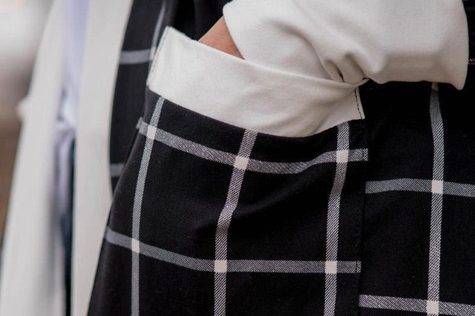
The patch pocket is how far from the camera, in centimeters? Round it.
The patch pocket is at a depth of 53 cm.

